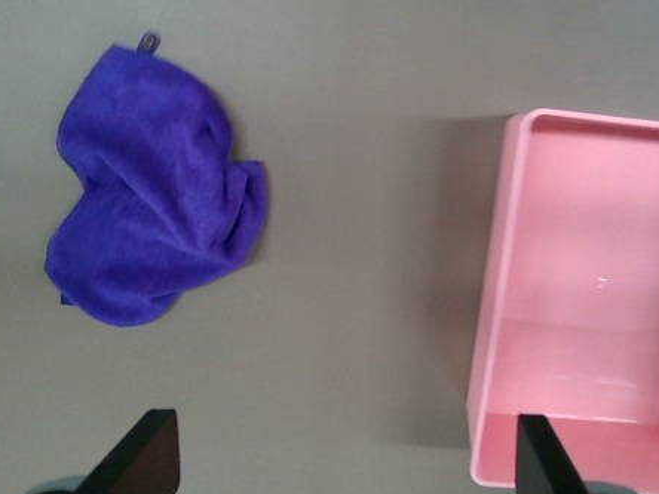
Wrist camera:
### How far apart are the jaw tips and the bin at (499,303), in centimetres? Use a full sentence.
The bin at (499,303) is located 31.3 centimetres from the end effector's fingertips.

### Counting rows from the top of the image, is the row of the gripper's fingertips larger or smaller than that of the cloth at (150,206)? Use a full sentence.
The row number is larger for the gripper's fingertips.

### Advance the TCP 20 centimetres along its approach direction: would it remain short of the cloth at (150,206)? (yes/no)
yes

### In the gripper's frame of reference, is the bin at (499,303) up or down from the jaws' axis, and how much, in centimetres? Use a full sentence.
The gripper's vertical error to the bin at (499,303), expressed in its own frame, is 4.5 centimetres down.

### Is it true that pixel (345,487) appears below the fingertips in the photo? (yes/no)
Yes.

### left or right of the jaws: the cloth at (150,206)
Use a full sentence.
With the gripper as reference, the cloth at (150,206) sits to the left.

